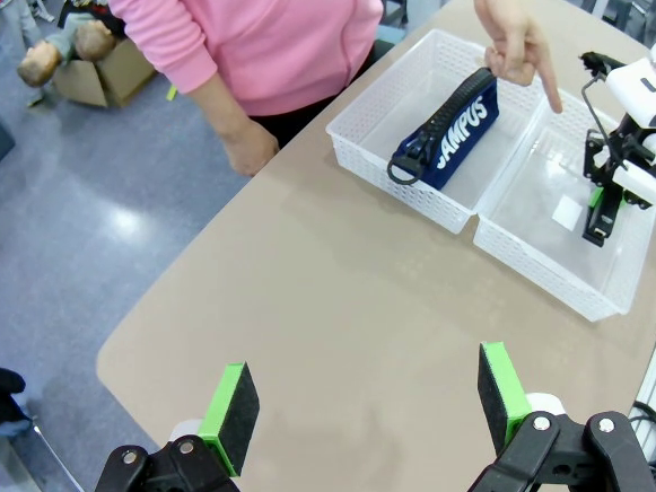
Q: Estimate how far from the lens point (218, 209) is.
A: approx. 162.8 centimeters
Q: How far off is point (121, 465) from whoever took this picture?
A: approx. 8.0 centimeters
Q: Nearer to camera: point (15, 202), or point (334, 322)?
A: point (334, 322)
Q: I'm wondering how far point (218, 209) is from point (637, 423).
A: approx. 154.8 centimeters
